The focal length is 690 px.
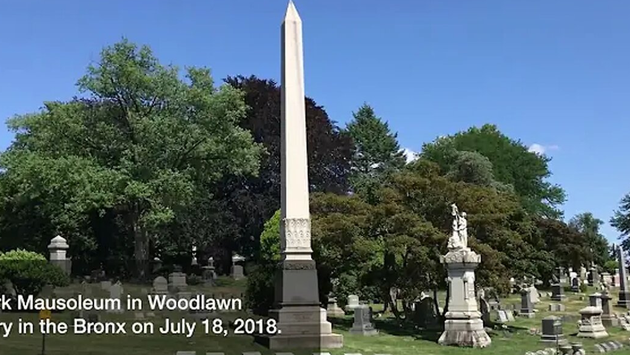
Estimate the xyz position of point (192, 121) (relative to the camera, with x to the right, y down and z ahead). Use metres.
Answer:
(-7.73, -3.52, 43.69)

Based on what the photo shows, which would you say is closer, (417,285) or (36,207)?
(417,285)

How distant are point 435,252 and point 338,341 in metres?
7.87

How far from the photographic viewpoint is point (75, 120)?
42101mm

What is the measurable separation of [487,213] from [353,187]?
34.1 m

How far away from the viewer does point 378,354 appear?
18.0m

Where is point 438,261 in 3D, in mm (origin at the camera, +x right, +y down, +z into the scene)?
(4662, 3177, 26100)

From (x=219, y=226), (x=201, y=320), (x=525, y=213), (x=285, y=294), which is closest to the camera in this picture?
(x=285, y=294)

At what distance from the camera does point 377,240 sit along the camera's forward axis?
27270mm

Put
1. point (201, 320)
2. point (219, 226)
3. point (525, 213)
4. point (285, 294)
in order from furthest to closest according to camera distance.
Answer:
point (219, 226) → point (525, 213) → point (201, 320) → point (285, 294)

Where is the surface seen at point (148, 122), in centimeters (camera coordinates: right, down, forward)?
(-975, -320, 4065)

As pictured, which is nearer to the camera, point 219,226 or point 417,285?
point 417,285

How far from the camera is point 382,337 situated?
79.2 ft

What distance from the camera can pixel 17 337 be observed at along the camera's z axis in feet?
57.1

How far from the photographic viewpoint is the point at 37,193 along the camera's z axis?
130 feet

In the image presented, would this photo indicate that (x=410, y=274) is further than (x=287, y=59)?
Yes

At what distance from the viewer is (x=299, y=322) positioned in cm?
1904

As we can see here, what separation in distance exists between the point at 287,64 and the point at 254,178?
99.5ft

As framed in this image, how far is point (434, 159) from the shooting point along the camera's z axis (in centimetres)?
7320

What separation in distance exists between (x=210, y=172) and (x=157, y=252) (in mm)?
13049

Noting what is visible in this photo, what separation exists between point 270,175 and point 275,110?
17.3 ft

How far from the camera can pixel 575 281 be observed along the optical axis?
54.1 meters

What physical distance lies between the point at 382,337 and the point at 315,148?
30.1m
